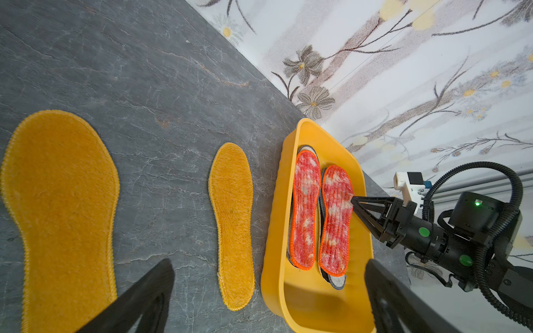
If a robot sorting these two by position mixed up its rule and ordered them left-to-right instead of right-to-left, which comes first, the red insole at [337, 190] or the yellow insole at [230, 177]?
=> The yellow insole
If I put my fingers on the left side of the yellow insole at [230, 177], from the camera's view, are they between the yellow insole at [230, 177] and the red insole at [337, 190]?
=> No
